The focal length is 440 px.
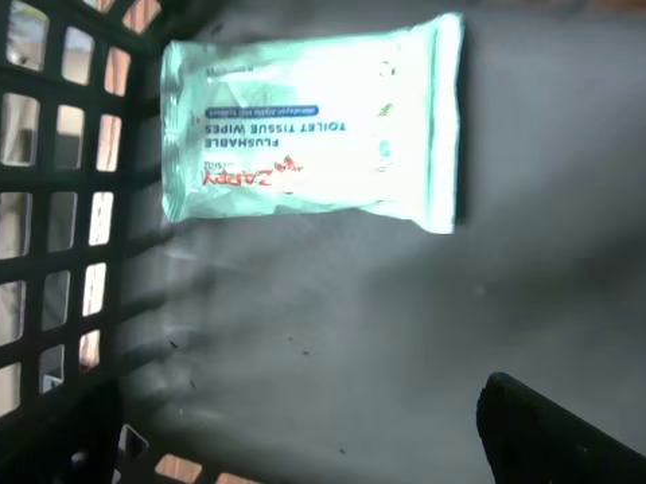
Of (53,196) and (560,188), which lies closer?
(53,196)

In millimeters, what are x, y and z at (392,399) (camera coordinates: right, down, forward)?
(33, 77, 214)

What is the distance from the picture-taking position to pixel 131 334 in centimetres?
22.7

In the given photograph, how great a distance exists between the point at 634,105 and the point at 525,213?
58 mm

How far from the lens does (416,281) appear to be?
0.206 m

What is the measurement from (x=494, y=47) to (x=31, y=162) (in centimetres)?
19.0

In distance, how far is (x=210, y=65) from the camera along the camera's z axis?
190 mm

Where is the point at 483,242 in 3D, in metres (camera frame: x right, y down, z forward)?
(0.071, 0.000, 0.199)

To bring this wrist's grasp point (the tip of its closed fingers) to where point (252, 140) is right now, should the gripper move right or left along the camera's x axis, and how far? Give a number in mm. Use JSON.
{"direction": "left", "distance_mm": 23}

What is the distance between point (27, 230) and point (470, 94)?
0.188 meters

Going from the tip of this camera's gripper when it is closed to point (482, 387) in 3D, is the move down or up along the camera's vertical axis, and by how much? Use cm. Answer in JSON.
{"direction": "down", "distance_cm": 3.4}

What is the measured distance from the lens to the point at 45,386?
18.5cm

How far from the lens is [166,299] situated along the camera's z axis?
0.745 ft

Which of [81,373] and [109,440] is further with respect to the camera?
[81,373]

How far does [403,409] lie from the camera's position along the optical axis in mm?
214

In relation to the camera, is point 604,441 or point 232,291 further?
point 232,291

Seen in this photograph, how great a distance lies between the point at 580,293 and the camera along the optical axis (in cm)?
19.5

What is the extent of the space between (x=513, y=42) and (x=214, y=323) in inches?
7.40

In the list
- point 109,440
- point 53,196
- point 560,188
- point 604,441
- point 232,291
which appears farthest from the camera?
point 232,291

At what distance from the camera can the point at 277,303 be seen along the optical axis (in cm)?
21.8

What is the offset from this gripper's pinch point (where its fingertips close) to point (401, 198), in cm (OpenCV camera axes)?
(3.8, -5.1, 8.3)

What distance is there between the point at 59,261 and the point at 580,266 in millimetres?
224

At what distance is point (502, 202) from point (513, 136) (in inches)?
1.11

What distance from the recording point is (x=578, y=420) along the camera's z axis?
0.239 ft

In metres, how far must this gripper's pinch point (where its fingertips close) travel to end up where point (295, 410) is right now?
0.138

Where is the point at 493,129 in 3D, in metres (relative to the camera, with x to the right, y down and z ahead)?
(0.072, -0.048, 0.191)

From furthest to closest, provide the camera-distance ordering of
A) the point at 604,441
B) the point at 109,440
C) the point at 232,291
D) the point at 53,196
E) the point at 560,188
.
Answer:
1. the point at 232,291
2. the point at 560,188
3. the point at 53,196
4. the point at 109,440
5. the point at 604,441
